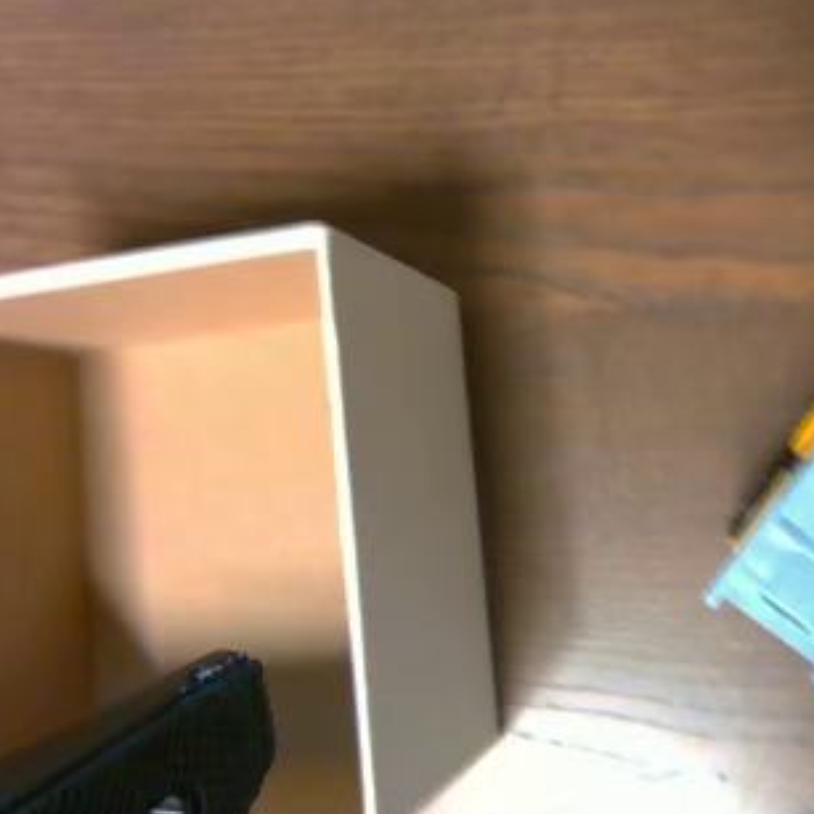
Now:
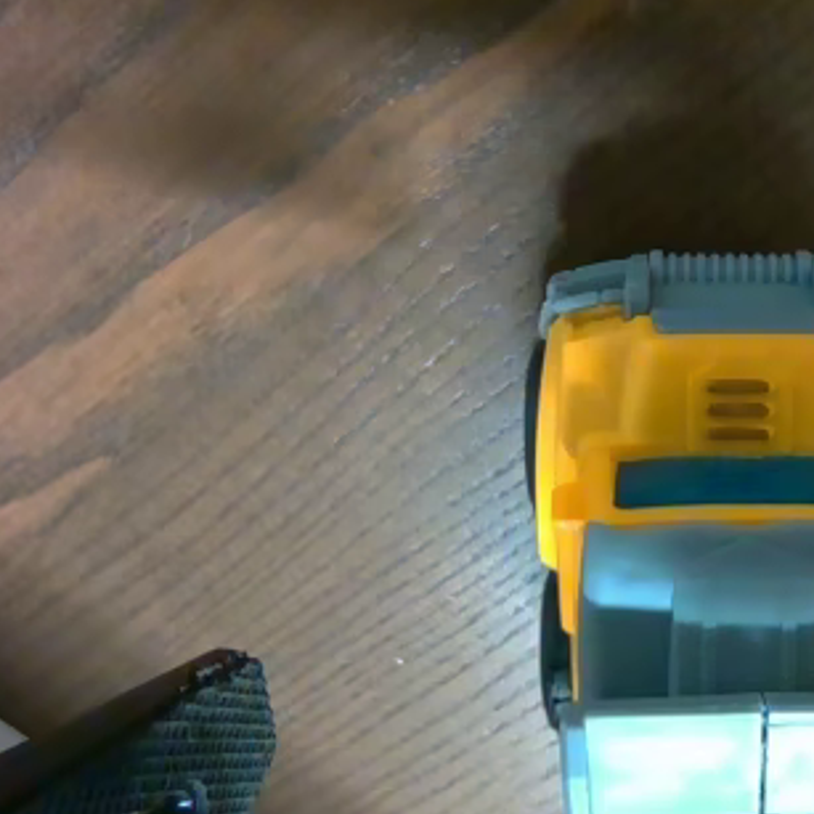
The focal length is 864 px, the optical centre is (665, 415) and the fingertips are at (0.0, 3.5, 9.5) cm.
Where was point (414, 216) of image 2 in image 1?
out of view
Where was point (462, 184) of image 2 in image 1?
out of view
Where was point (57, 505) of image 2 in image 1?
[585, 309]
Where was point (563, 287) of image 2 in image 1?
out of view
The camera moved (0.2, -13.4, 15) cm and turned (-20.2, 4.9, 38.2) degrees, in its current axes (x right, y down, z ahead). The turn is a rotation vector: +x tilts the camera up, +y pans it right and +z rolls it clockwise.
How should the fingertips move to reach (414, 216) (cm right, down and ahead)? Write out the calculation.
Match in image 1: out of view, so can't triangulate
Estimated depth ≈ 14.9 cm
Right of the camera = (x - centre x) * depth / focal length = (414 - 665) * 14.9 / 864 = -4.3 cm
Down from the camera = (y - centre y) * depth / focal length = (216 - 415) * 14.9 / 864 = -3.4 cm
From the fingertips = (right, down, depth) - fingertips = (-4.3, -3.4, 14.9) - (0.0, 3.5, 9.5) = (-4.3, -6.9, 5.4) cm
Between the fingers? no
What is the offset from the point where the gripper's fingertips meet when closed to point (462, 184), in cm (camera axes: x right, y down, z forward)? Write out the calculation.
Match in image 1: out of view, so can't triangulate
Estimated depth ≈ 14.7 cm
Right of the camera = (x - centre x) * depth / focal length = (462 - 665) * 14.7 / 864 = -3.5 cm
Down from the camera = (y - centre y) * depth / focal length = (184 - 415) * 14.7 / 864 = -3.9 cm
From the fingertips = (right, down, depth) - fingertips = (-3.5, -3.9, 14.7) - (0.0, 3.5, 9.5) = (-3.5, -7.4, 5.2) cm
Between the fingers? no
